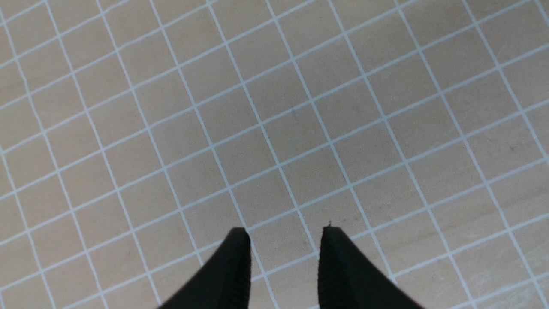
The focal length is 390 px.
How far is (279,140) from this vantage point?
0.330 metres

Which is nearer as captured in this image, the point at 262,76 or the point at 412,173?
the point at 412,173

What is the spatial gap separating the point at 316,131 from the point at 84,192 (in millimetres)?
217

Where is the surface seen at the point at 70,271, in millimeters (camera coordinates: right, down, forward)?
(-186, 101, 352)

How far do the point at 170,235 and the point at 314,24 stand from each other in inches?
8.67

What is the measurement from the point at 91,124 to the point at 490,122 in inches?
13.45

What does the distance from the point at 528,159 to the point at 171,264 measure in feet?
0.990

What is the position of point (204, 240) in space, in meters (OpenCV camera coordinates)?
(-0.062, 0.070, 0.335)

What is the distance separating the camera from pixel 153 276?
339mm

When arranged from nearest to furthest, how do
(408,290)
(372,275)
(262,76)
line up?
(372,275), (408,290), (262,76)

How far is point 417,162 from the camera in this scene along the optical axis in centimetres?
31.2

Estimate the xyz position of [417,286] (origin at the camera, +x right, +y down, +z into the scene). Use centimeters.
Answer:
(11.1, 10.0, 30.6)

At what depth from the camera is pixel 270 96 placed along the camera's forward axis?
333 millimetres

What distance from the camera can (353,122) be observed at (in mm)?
321

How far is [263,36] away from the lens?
0.337 metres

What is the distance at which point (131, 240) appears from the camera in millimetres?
345

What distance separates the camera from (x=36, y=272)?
0.357 meters

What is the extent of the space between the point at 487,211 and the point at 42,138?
392 mm

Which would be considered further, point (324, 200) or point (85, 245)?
point (85, 245)

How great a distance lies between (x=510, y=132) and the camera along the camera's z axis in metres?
0.303

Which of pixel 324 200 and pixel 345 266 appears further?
pixel 324 200

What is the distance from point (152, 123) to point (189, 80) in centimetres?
5.1

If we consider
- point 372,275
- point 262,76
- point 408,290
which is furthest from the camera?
point 262,76
